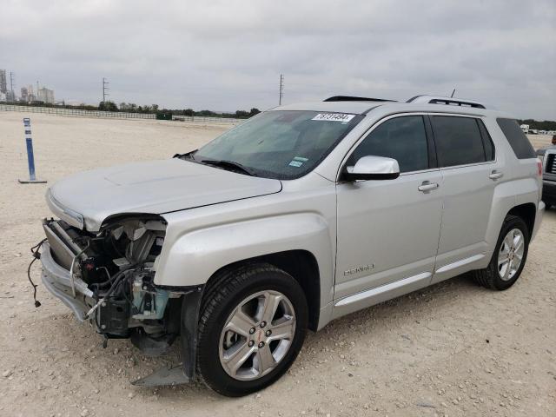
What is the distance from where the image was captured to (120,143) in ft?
61.2

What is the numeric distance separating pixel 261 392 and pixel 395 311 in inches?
67.4

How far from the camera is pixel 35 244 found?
5.25 meters

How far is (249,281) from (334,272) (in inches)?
27.6

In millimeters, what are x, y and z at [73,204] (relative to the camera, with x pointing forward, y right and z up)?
(2783, -1249, 24)

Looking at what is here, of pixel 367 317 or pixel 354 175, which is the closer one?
pixel 354 175

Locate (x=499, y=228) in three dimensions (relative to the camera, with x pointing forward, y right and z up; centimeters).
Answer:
(439, 214, -20)

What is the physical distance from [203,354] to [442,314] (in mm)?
2471

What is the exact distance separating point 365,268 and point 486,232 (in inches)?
64.0

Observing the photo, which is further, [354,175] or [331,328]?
[331,328]

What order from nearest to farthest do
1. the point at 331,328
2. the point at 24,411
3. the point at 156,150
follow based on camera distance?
the point at 24,411 < the point at 331,328 < the point at 156,150

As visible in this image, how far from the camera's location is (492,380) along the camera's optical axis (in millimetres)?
3146

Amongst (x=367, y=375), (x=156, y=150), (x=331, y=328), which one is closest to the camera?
(x=367, y=375)

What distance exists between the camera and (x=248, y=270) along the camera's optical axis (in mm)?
2697

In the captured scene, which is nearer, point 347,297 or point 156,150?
point 347,297

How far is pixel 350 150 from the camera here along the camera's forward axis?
3178 millimetres

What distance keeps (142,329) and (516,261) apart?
3905 millimetres

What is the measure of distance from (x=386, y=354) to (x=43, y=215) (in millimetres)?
5285

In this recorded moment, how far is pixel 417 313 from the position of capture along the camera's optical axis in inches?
162

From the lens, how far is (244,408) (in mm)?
2766

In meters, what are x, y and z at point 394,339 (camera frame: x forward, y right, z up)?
(3.65, 0.94, -1.05)

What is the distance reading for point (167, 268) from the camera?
2404mm

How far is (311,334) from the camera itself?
3650 mm
